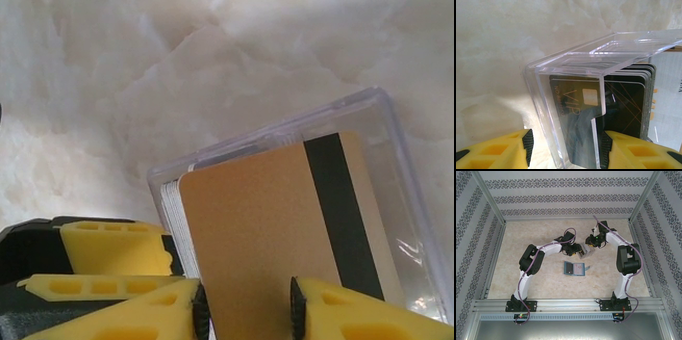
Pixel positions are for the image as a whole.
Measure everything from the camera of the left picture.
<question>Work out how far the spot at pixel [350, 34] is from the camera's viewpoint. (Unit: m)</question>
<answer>about 0.140 metres</answer>
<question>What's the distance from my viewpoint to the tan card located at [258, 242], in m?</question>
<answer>about 0.093 metres</answer>
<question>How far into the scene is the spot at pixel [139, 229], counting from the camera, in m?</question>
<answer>about 0.203 metres</answer>
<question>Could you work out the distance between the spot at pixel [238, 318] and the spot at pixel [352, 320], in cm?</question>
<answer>about 2.8 centimetres</answer>
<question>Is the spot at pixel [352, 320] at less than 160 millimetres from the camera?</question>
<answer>yes</answer>
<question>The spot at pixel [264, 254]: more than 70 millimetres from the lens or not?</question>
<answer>yes</answer>
